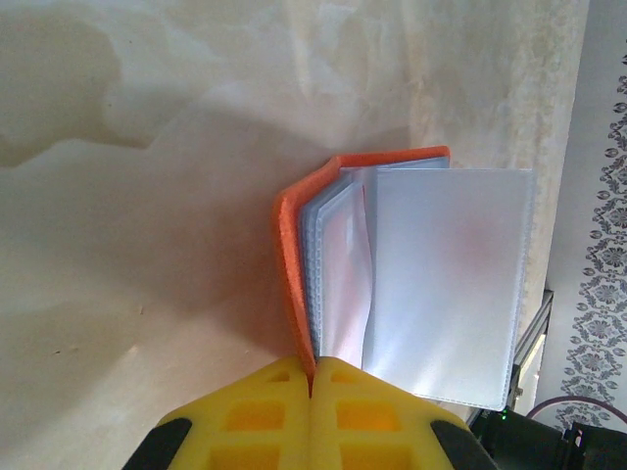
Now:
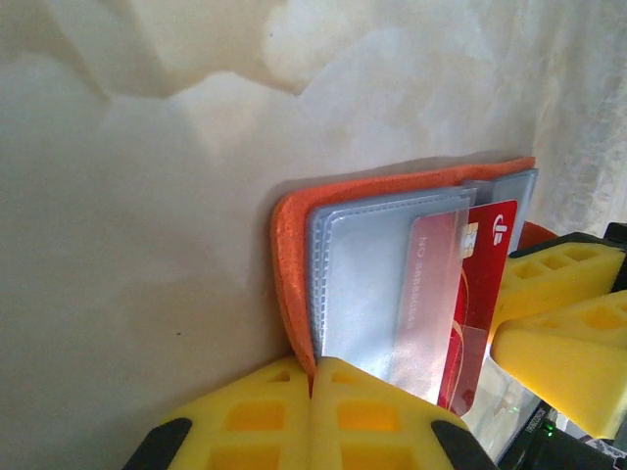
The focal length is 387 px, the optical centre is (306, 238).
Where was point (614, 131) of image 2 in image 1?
[515, 133]
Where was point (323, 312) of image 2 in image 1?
moved
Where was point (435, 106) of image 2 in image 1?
[295, 137]
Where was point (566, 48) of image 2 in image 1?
[435, 71]
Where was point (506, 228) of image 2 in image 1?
moved
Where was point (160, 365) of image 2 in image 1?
[43, 382]
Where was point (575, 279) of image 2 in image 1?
hidden
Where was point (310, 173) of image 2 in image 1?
[170, 209]
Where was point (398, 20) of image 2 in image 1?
[238, 75]
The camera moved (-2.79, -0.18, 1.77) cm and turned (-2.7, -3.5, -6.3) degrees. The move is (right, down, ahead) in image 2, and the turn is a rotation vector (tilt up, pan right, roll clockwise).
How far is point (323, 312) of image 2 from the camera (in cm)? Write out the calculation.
In image 1: it moved, so can't triangulate
Depth by eye ≈ 8.4 cm
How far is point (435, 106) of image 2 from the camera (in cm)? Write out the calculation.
In image 1: (295, 137)
Lens distortion: small
Corrected for the turn = (295, 137) rotated by (2.7, 3.5, 6.3) degrees = (331, 118)
Parallax in x = 331 − 435 = -104 px
Pixels from centre = 331 − 306 = 25 px
Depth = (focal length × move right − pixels from centre × move ahead) / parallax = (387 × (-2.79) − 25 × 1.77) / (-104) = (-1079.73 − 44.25) / (-104) = -1123.98 / (-104) = 10.8 cm
